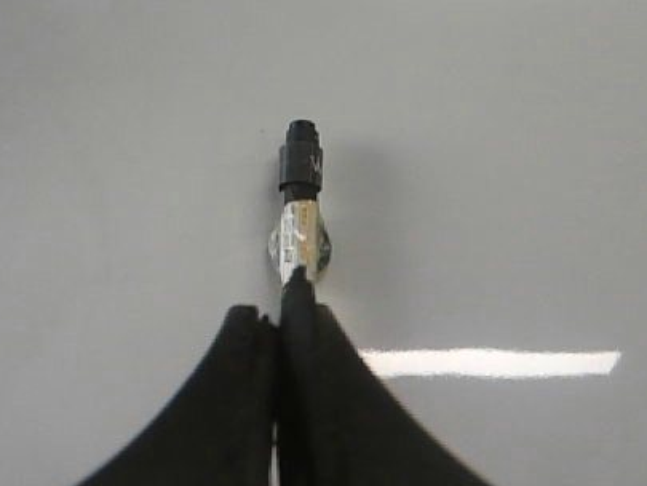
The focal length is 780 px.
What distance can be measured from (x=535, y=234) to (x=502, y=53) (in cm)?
9.7

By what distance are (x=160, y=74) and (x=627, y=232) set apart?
0.246m

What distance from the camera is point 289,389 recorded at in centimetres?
10.6

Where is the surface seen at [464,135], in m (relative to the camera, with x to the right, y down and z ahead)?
(0.071, -0.055, 0.399)

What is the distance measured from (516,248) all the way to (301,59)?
0.145 meters

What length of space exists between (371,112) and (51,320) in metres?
0.188

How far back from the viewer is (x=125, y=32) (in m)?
0.405

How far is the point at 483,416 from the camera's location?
37.0cm

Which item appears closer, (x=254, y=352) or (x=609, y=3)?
(x=254, y=352)

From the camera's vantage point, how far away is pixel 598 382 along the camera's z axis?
374 mm

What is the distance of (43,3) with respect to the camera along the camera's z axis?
1.336ft

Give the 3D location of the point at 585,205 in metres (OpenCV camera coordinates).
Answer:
(0.128, -0.019, 0.393)

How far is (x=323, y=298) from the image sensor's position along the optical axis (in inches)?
14.88

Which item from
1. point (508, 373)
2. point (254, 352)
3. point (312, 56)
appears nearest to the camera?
point (254, 352)

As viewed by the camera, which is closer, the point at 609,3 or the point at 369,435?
the point at 369,435

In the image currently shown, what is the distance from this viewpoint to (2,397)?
0.364 m

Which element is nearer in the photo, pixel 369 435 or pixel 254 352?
pixel 369 435

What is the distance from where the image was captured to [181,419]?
0.290 feet

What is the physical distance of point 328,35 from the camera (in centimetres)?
40.8

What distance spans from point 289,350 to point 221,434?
0.086 feet

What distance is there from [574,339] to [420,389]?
7.6 cm

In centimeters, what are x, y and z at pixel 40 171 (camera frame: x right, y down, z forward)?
(-14.2, -3.6, 38.7)

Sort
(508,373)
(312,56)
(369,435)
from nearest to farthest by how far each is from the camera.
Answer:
(369,435) < (508,373) < (312,56)
